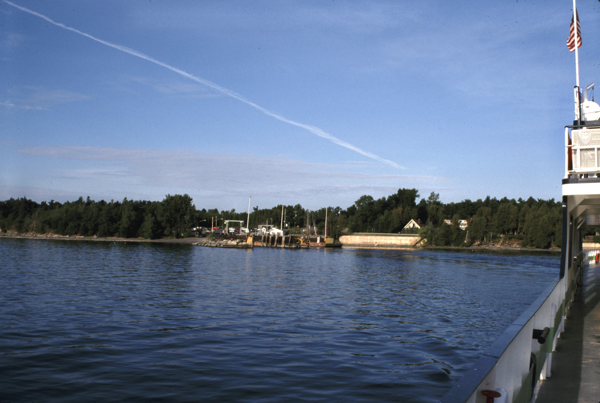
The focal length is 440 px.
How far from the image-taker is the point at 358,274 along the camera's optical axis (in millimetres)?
37094

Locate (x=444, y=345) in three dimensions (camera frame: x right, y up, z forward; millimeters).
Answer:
(4210, -4203, 12703)

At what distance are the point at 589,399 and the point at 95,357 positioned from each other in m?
10.1

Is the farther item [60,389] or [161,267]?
[161,267]

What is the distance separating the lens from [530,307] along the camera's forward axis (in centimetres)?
685

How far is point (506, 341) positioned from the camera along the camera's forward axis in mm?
4430

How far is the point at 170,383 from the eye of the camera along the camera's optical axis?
8844 millimetres

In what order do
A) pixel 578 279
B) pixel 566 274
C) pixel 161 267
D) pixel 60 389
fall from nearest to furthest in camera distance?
pixel 60 389 < pixel 566 274 < pixel 578 279 < pixel 161 267

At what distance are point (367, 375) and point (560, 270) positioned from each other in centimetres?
544

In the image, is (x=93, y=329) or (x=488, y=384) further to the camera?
(x=93, y=329)

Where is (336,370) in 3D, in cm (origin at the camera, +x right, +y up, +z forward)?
(83, -387, 996)

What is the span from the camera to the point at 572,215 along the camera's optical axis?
12.9m

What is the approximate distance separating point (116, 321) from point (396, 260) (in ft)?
160

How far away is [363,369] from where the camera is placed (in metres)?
10.2

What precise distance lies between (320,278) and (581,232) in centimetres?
1740

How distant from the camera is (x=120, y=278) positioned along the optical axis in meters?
28.6

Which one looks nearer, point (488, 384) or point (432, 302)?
point (488, 384)

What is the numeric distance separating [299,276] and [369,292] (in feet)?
31.8

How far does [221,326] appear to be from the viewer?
14.3 metres

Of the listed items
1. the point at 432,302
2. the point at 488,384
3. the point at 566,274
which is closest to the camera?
the point at 488,384

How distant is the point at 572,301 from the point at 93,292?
20.4 metres

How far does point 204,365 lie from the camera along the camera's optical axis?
1009 centimetres

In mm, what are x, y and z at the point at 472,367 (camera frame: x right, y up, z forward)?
(1371, -1324, 3473)
